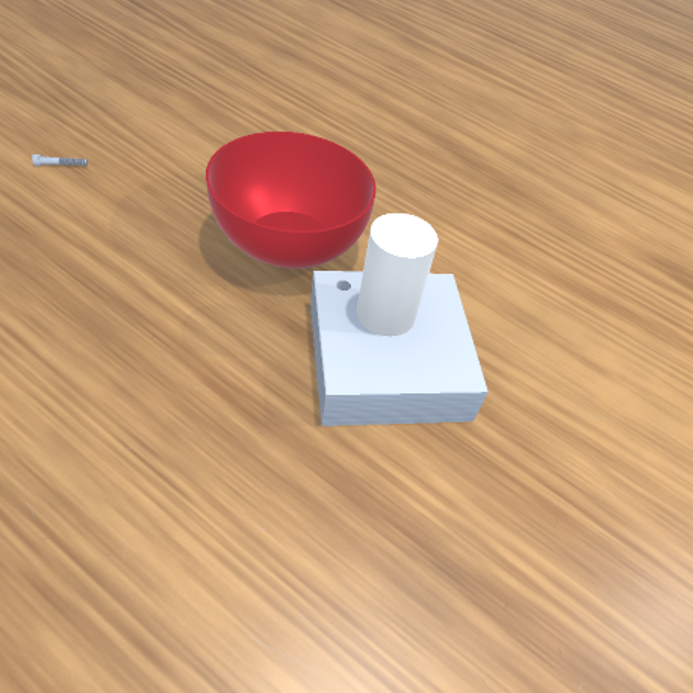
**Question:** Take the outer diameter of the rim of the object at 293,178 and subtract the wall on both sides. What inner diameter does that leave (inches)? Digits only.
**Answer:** 3.3

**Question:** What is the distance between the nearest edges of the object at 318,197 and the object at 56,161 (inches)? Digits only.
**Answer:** 3.6

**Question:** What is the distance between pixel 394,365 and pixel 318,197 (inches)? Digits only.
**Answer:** 5.4

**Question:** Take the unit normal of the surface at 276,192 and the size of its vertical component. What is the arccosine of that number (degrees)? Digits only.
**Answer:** 47

